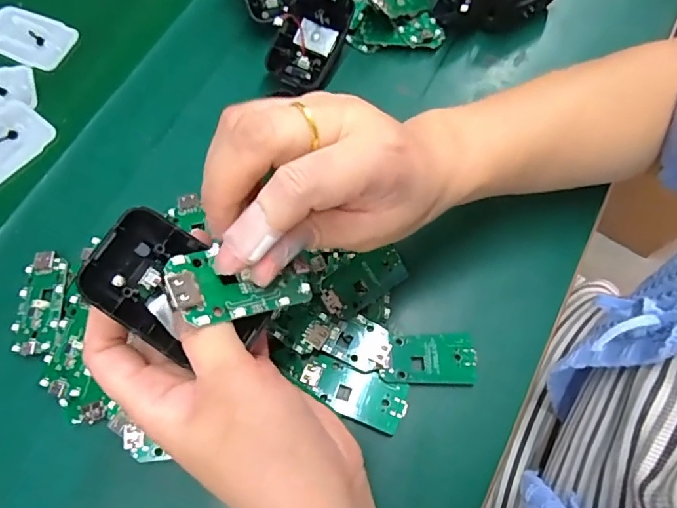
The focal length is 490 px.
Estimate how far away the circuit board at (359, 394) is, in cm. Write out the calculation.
Opposite edges: (298, 370), (406, 414)
True span ~ 6.9 cm
Apparent span = sqrt((406 - 298)**2 + (414 - 370)**2) = 117 px
Depth = focal length * true span / apparent span = 490 * 6.9 / 117 = 28.9 cm
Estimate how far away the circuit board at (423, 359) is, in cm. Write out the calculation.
Opposite edges: (380, 371), (476, 371)
True span ~ 5.9 cm
Apparent span = 476 - 380 = 96 px
Depth = focal length * true span / apparent span = 490 * 5.9 / 96 = 30.1 cm
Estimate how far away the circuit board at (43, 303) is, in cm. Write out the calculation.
Opposite edges: (53, 251), (28, 356)
True span ~ 6.6 cm
Apparent span = sqrt((53 - 28)**2 + (356 - 251)**2) = 108 px
Depth = focal length * true span / apparent span = 490 * 6.6 / 108 = 29.9 cm
